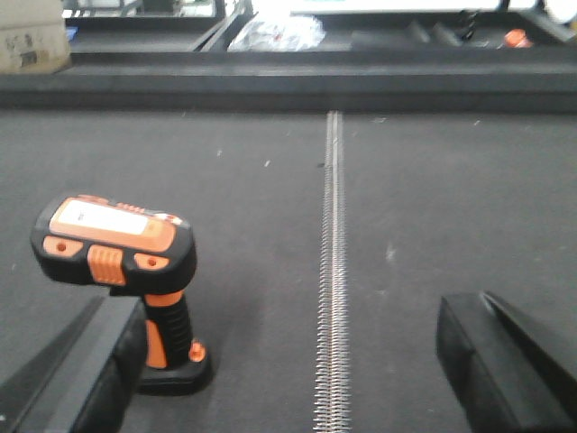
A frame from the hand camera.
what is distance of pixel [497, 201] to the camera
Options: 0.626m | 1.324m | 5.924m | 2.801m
0.626m
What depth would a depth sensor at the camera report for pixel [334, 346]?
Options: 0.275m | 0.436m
0.436m
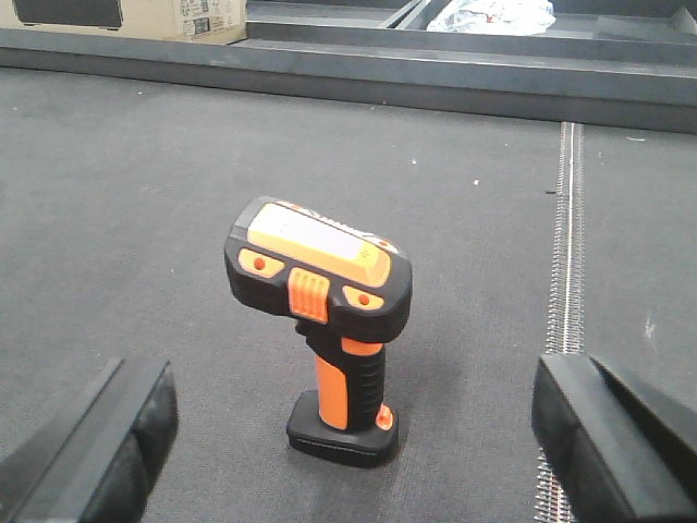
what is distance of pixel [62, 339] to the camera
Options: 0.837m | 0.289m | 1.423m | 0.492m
0.492m
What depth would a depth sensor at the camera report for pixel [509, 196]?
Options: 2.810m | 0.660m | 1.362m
0.660m
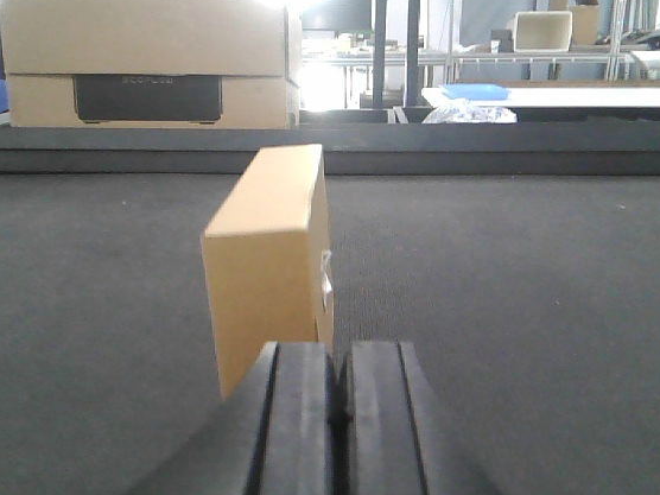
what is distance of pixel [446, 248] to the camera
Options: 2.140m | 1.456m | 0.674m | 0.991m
0.674m
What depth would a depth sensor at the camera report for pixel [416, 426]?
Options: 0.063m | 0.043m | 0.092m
0.092m
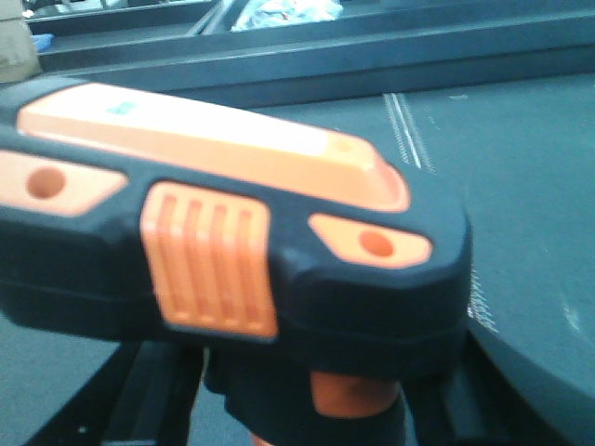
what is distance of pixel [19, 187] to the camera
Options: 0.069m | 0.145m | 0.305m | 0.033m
0.069m
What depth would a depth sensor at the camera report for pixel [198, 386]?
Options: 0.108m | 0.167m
0.108m
